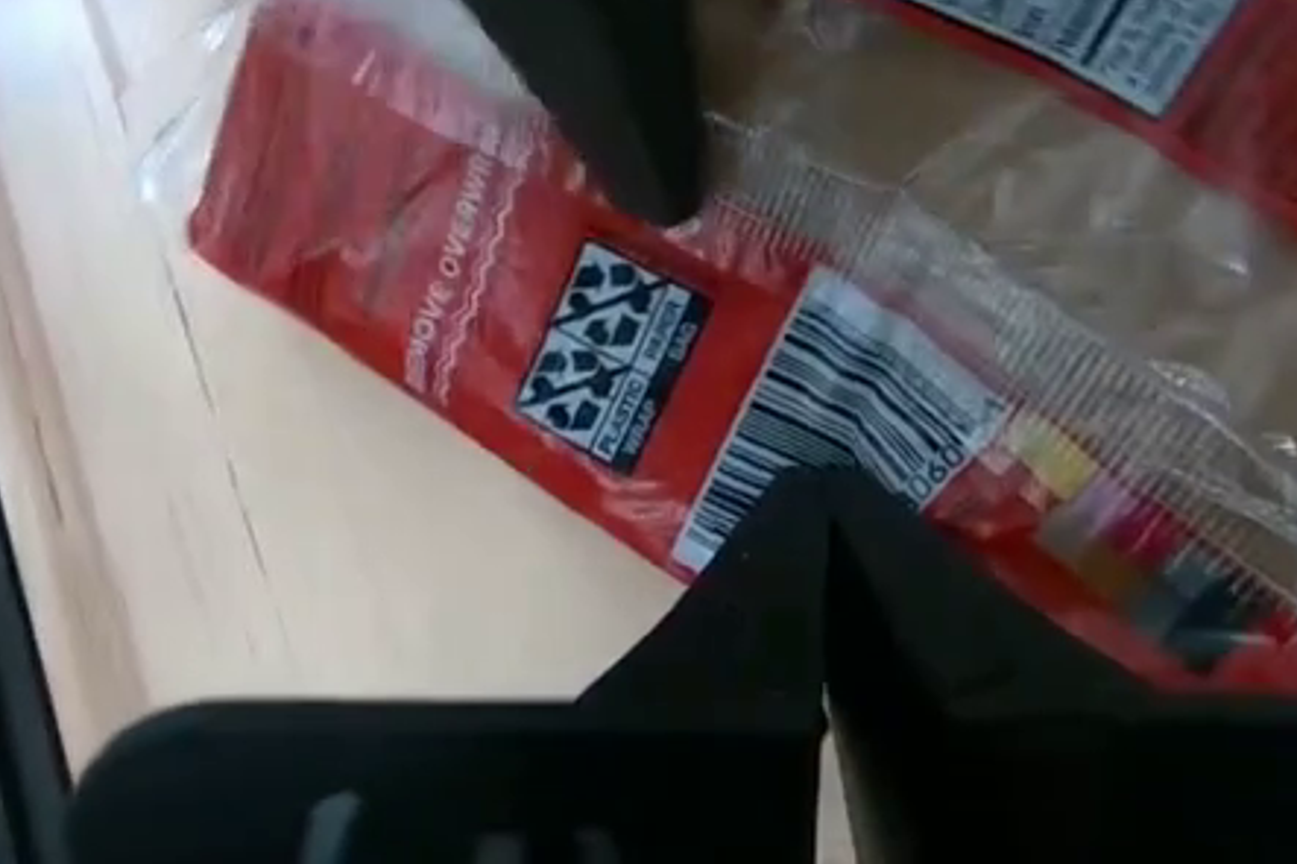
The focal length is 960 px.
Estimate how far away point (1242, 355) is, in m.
0.112
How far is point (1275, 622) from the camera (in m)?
0.108
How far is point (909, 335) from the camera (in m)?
0.121
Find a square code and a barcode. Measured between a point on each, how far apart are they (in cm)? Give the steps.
Square code: at (613, 361), depth ~ 13.5 cm
Barcode: at (906, 388), depth ~ 12.1 cm
Gap in the image plane ~ 3.9 cm
Depth gap = 13.5 - 12.1 = 1.4 cm
Distance = sqrt(gap in the image plane**2 + depth gap**2) = sqrt(3.9**2 + 1.4**2) = 4.1 cm
